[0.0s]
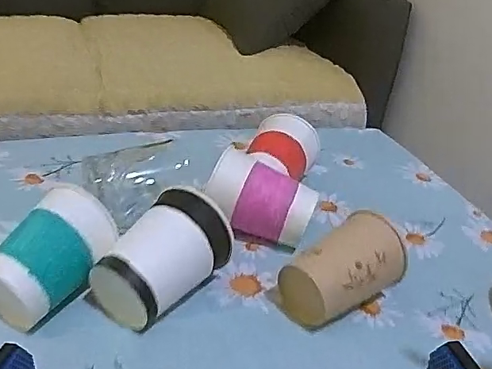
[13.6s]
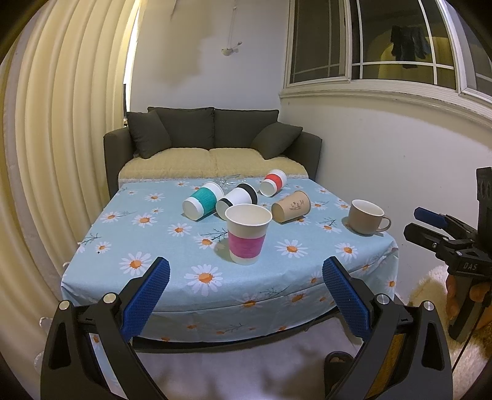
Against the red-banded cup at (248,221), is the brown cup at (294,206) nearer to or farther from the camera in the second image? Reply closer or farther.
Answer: farther
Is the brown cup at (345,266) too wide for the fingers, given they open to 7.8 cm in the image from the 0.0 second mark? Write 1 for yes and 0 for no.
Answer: 0
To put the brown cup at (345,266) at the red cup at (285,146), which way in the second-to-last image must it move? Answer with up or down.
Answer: up
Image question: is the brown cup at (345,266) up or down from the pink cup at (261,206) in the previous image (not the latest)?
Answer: down
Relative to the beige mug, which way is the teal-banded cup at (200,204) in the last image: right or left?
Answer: left
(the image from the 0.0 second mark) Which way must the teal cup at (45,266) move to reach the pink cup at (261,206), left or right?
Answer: right
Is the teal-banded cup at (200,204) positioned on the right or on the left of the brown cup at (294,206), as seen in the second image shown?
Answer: left
